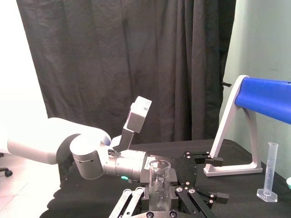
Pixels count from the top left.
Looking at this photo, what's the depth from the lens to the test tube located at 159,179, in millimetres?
144
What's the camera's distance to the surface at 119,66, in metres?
1.15
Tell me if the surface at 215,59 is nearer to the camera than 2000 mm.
Yep.
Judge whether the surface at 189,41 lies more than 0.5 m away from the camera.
Yep.
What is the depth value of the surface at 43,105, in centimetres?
136
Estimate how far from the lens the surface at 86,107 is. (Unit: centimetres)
125
